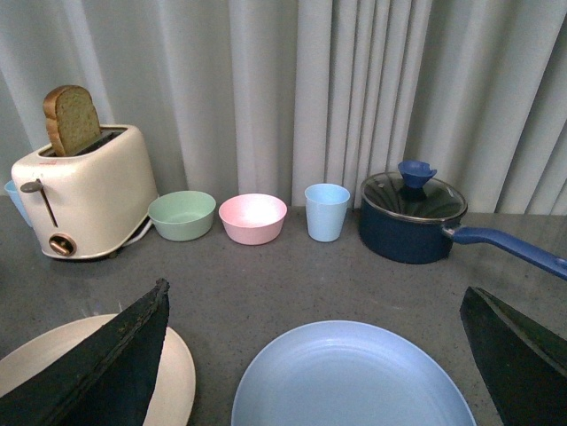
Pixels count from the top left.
Seen from the camera, pixel column 290, row 128 lies further off than pixel column 53, row 265 by about 112 millimetres.
The camera's distance to pixel column 296, row 267 comes out to 541 millimetres.
The z-distance from the camera to pixel column 381, row 19 is 513 millimetres.
Between pixel column 299, row 92 and pixel column 32, row 331, the one closer to the camera is pixel column 32, row 331.
Measured from the camera, pixel column 265, row 374 is 364 millimetres away.
The distance separating pixel column 299, row 92 and pixel column 290, row 128 is roughly 82 millimetres.
